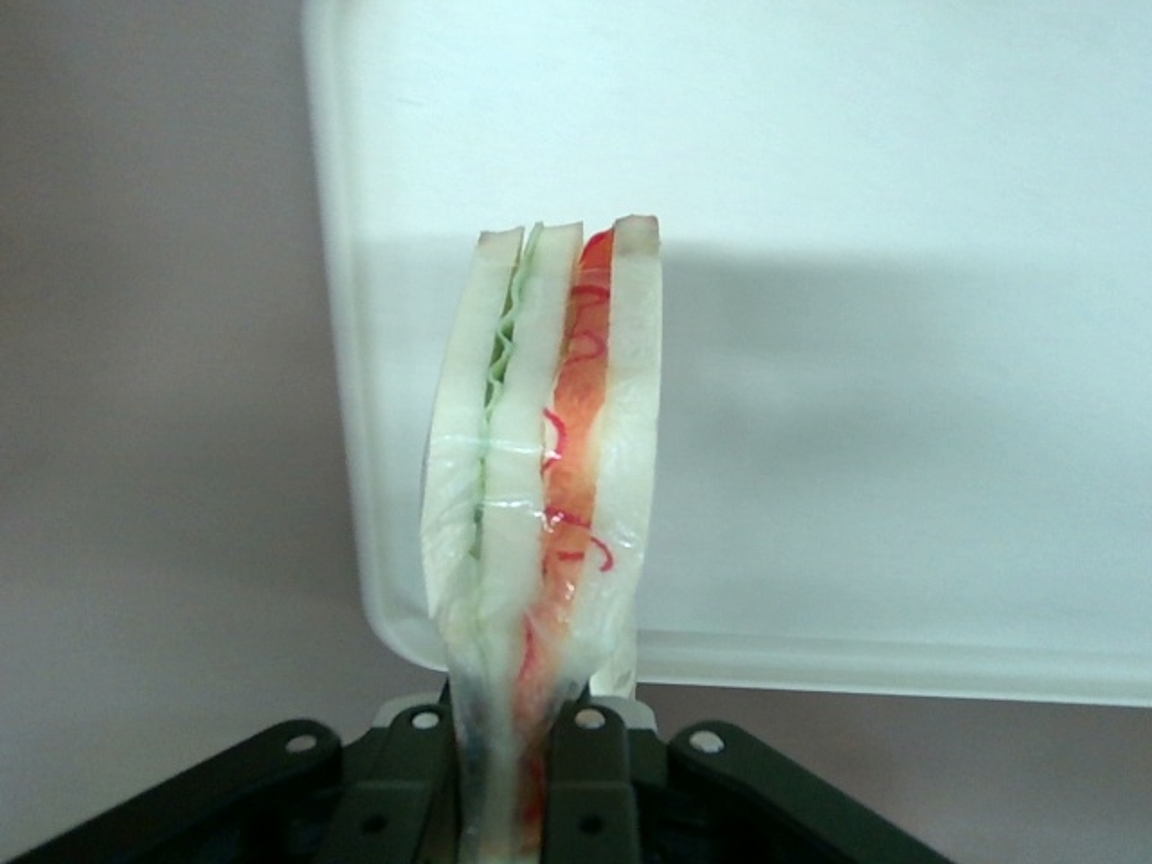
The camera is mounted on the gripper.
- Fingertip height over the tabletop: 4.4 inches
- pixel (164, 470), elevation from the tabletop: 0.0 inches
